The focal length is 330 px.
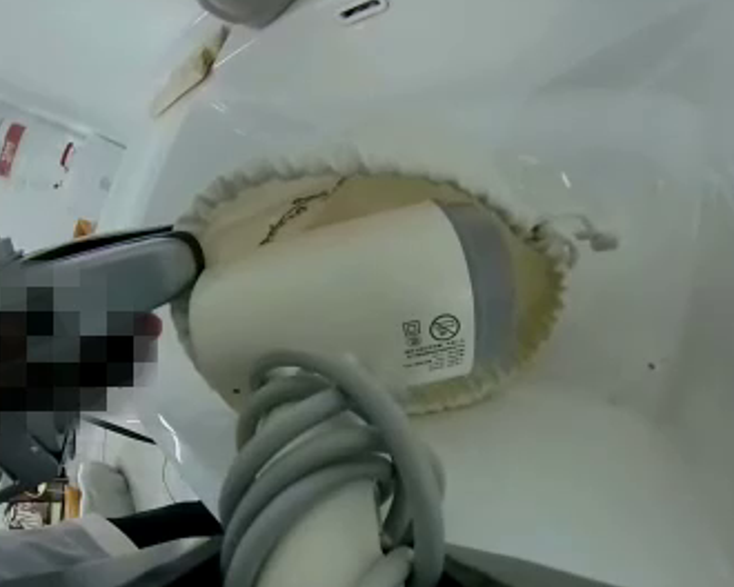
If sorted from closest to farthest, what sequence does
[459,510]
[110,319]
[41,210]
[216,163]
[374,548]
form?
[374,548], [110,319], [459,510], [216,163], [41,210]

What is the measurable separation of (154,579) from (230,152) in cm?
52.5

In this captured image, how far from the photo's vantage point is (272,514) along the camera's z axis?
0.06 m

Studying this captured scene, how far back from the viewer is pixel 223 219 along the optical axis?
0.433ft

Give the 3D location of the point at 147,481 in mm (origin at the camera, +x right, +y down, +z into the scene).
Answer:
(-1331, 1085, 1548)

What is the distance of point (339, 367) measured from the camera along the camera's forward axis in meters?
0.08

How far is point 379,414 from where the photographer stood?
0.07 meters

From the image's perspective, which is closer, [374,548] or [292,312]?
[374,548]

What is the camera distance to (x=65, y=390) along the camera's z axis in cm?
9.3

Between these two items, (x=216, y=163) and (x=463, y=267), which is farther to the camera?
(x=216, y=163)

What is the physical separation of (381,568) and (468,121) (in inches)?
13.37

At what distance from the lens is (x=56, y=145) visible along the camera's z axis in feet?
3.08

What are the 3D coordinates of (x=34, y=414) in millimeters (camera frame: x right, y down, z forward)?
(-151, 46, 102)

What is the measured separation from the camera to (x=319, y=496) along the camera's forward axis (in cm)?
6.6

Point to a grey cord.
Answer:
(323, 492)

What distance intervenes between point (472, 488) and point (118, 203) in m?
0.65

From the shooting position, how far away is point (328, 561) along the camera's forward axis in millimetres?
56

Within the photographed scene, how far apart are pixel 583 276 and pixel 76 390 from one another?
0.28m
